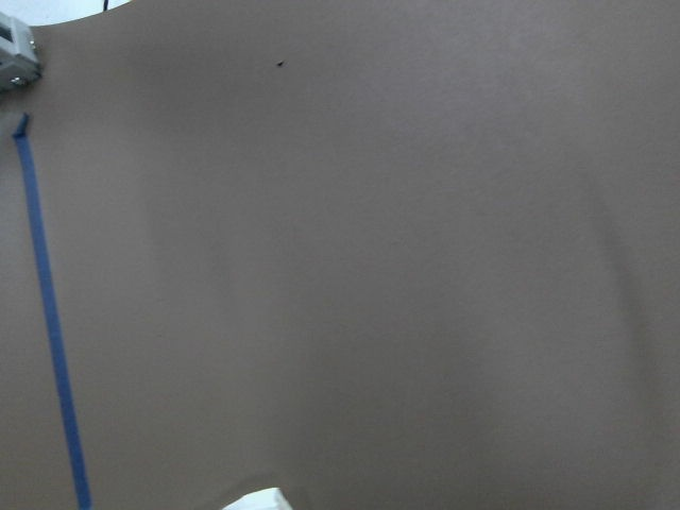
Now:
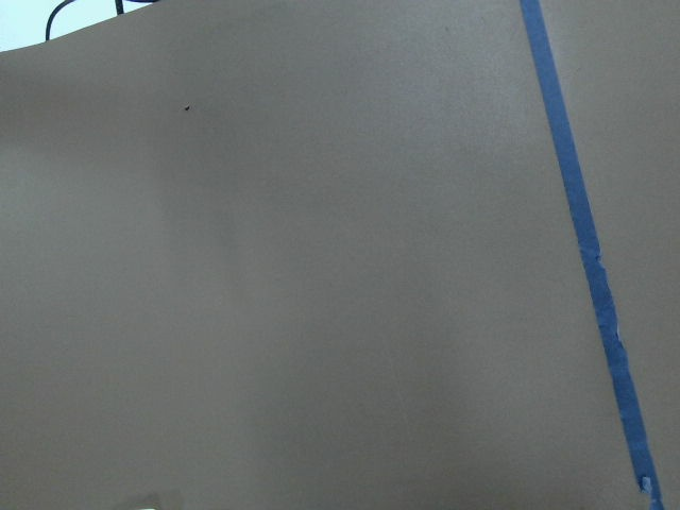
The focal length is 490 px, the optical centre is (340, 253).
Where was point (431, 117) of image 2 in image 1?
[591, 29]
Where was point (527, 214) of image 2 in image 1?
out of view
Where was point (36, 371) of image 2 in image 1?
[149, 356]
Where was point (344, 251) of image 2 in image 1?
[500, 191]
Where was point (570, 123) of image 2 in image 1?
out of view
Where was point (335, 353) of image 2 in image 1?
[499, 308]
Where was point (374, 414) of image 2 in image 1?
[554, 375]
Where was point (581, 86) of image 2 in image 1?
out of view
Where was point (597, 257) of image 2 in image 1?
out of view
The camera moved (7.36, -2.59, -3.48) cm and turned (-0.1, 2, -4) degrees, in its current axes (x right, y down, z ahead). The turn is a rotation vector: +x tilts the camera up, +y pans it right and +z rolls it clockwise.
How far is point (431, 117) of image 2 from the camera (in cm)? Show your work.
In image 1: (591, 29)
Lens distortion: small
With the camera's turn undone = (591, 29) rotated by (0.1, -2, 4) degrees = (585, 49)
Shift in x = 585 - 431 = 154 px
Pixels from centre = 585 - 340 = 245 px
Depth = (focal length × move right - pixels from centre × move ahead) / shift = (490 × 7.36 - 245 × (-3.48)) / 154 = (3606.4 - (-852.6)) / 154 = 4459 / 154 = 29.0 cm
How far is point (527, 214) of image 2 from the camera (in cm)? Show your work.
In image 1: out of view, so can't triangulate
Depth ≈ 27.3 cm
